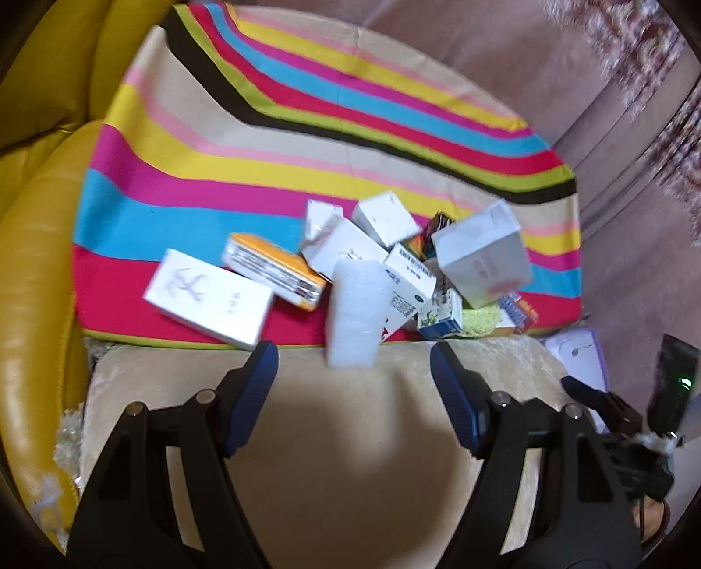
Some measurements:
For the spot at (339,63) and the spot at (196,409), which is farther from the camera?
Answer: spot at (339,63)
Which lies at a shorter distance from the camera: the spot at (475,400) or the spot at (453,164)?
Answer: spot at (475,400)
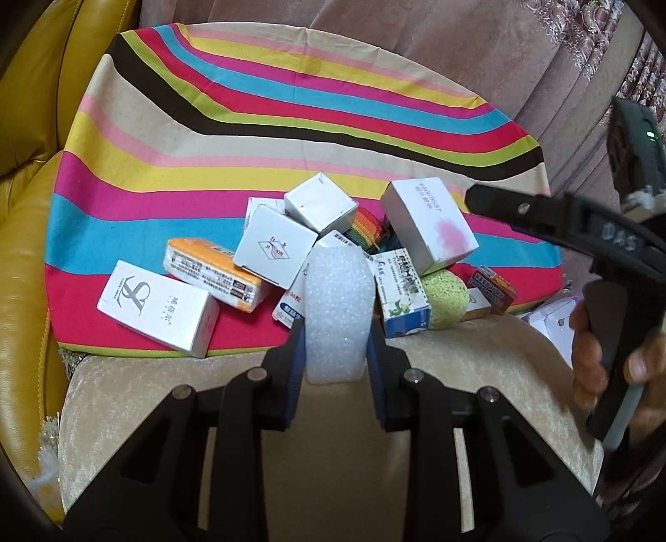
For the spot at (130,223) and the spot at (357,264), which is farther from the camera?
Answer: spot at (130,223)
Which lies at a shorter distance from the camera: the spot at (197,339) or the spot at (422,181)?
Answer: spot at (197,339)
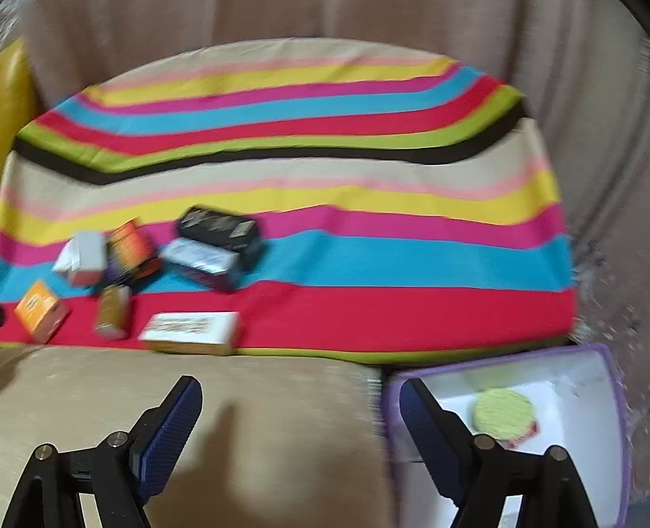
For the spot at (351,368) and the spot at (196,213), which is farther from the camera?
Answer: spot at (196,213)
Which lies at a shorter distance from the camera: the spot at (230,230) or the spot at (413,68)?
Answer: spot at (230,230)
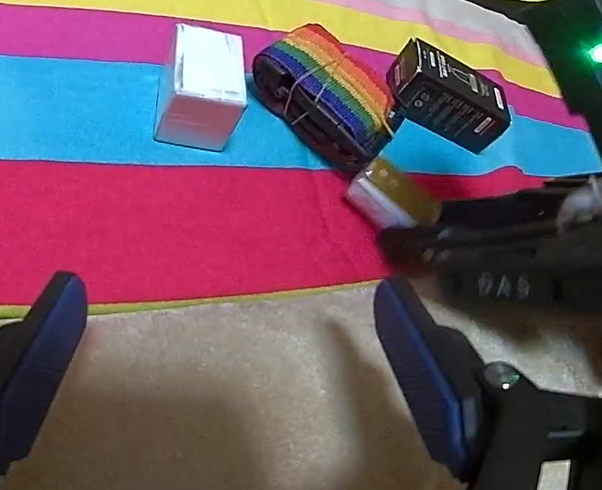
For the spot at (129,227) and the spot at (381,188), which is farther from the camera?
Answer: spot at (381,188)
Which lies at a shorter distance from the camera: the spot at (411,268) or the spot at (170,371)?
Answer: spot at (170,371)
